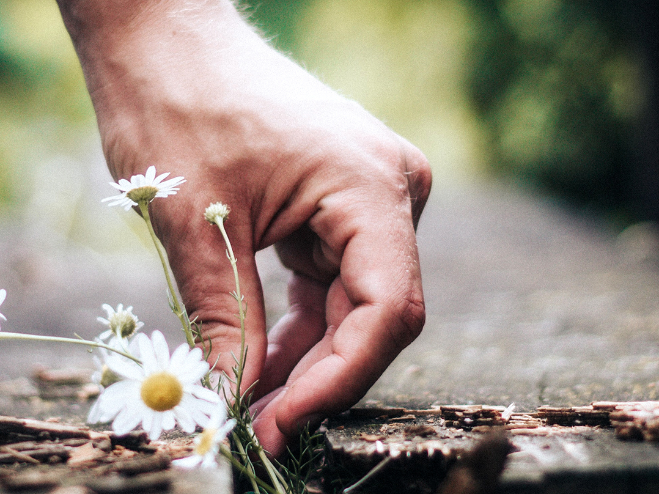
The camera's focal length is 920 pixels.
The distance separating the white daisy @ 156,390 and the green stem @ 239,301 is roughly 37 millimetres.
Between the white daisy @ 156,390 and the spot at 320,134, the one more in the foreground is the white daisy @ 156,390.
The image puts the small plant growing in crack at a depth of 245 millimetres.
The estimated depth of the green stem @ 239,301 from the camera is 264 millimetres.
